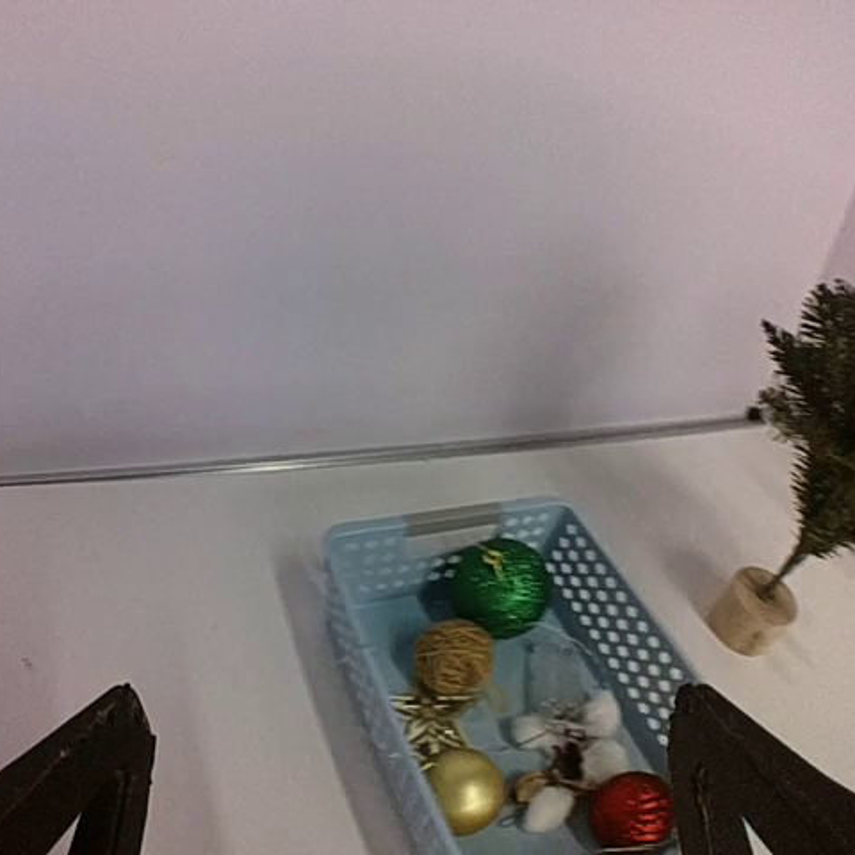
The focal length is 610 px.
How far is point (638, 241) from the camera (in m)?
0.628
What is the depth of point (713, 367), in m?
0.825
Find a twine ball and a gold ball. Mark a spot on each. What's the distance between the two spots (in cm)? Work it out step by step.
Twine ball: pixel (456, 649), depth ~ 38.7 cm
Gold ball: pixel (469, 784), depth ~ 30.5 cm
Offset across the image ~ 5.6 cm
Depth offset = 38.7 - 30.5 = 8.2 cm
Total distance = sqrt(offset across the image**2 + depth offset**2) = sqrt(5.6**2 + 8.2**2) = 9.9 cm
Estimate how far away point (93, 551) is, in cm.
43.7
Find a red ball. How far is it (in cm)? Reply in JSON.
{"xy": [631, 811], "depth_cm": 30.0}
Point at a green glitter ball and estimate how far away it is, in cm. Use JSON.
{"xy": [499, 586], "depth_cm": 41.7}
